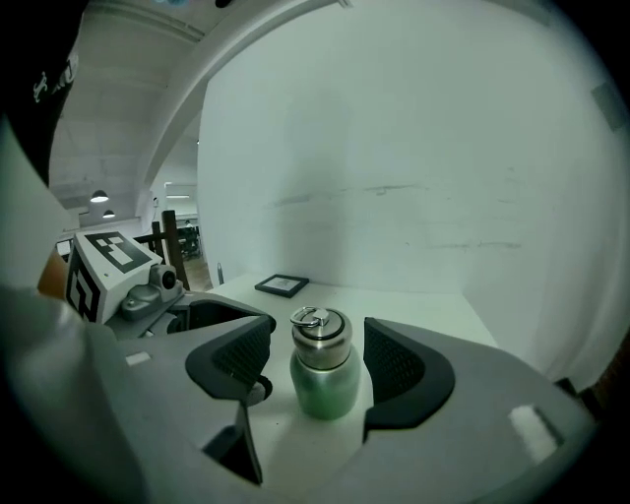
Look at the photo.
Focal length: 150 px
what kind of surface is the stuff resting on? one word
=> Table
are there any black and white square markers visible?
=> Yes, on the white block at left
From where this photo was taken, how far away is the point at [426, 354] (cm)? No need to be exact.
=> 5 centimeters
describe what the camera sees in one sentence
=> A small green bottle with a metal cap and ring stands on a white surface between two gripper fingers, with a dark-framed flat object behind it and a plain pale wall at the back.
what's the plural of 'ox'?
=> Oxen
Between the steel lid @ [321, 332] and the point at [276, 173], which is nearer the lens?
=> the steel lid @ [321, 332]
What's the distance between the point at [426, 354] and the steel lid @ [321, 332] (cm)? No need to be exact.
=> 8 centimeters
